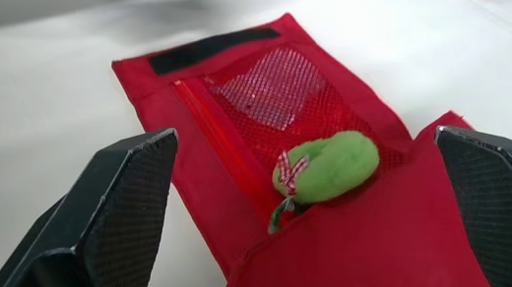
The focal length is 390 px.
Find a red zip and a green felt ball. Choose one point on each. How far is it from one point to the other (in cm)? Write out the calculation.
Red zip: at (248, 181), depth ~ 24.8 cm
Green felt ball: at (345, 158), depth ~ 20.3 cm
Difference across the image ~ 5.6 cm
Depth difference = 24.8 - 20.3 = 4.5 cm
Straight-line distance = sqrt(difference across the image**2 + depth difference**2) = sqrt(5.6**2 + 4.5**2) = 7.2 cm
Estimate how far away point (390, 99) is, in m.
0.329
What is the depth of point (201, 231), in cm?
23.0
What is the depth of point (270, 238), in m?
0.200
